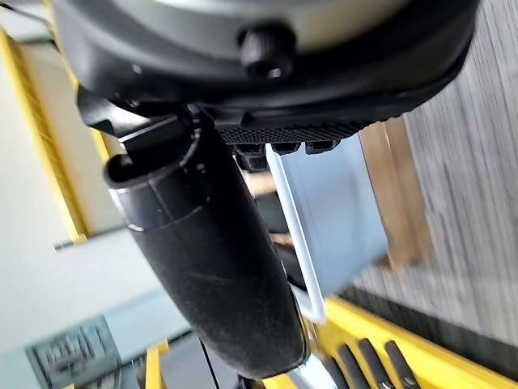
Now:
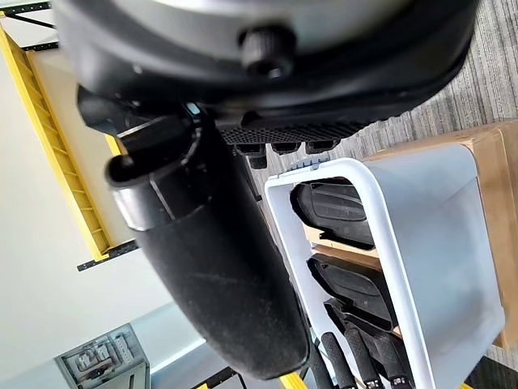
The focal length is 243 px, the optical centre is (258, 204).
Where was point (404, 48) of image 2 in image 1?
on the gripper
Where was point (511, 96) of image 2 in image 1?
hidden
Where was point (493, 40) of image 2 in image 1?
hidden
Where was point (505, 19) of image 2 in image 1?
hidden
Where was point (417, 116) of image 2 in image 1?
hidden
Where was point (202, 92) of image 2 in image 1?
on the gripper
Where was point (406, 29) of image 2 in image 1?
on the gripper
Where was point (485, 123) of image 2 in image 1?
hidden
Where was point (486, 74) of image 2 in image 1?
hidden
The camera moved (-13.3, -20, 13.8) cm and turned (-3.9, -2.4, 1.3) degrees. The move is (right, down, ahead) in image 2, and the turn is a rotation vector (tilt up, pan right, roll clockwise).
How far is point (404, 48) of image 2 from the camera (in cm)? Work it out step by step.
In image 1: it moves with the camera, so can't triangulate
Depth ~ 4.9 cm
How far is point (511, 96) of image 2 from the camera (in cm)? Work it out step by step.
In image 1: hidden, so can't triangulate
Depth ~ 50.2 cm
